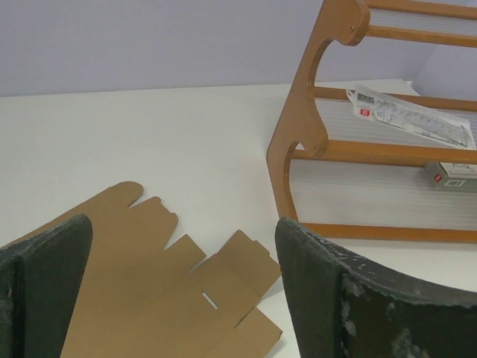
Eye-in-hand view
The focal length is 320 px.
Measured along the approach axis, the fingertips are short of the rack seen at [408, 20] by 31.6 cm.
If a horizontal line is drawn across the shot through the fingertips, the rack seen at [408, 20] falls above it.
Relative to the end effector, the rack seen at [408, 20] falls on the right.
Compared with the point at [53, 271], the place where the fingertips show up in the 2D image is higher.
